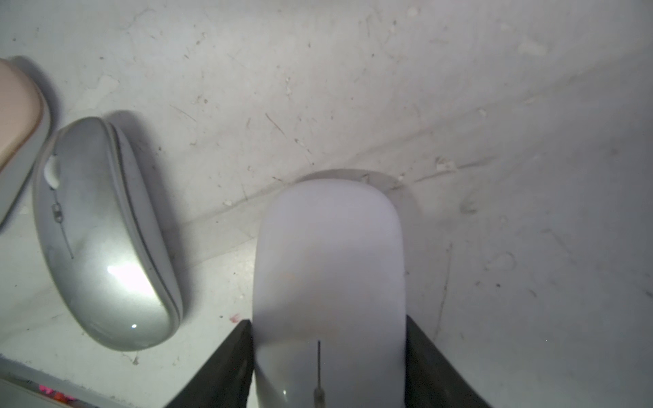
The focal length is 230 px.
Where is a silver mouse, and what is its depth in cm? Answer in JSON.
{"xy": [102, 233], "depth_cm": 9.9}
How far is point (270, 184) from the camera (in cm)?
10.5
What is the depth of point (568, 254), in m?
0.08
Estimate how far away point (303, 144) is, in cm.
10.0
